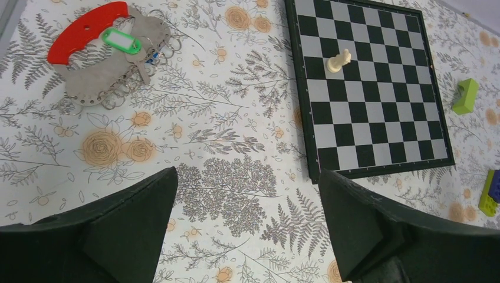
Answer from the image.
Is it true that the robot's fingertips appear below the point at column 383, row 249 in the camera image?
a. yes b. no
b
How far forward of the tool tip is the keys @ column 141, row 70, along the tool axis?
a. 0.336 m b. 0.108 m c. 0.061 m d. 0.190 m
d
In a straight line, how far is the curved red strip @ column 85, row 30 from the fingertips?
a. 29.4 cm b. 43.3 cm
a
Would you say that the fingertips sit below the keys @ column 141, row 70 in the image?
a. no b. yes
b
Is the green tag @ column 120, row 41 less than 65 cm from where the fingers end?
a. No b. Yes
b
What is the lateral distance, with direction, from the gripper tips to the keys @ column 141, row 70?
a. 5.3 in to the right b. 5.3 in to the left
b
